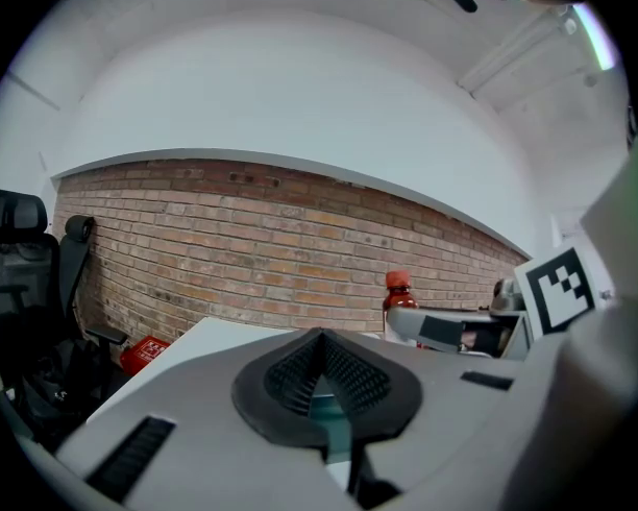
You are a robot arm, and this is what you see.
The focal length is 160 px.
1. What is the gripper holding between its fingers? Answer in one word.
Nothing
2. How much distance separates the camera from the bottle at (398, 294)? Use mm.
170
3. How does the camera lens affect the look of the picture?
The wide fisheye lens makes straight lines look curved and leaves the corners dark.
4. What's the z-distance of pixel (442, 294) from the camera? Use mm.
786
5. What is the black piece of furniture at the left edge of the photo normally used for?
Sitting on
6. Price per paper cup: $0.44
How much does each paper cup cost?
$0.44 per cup
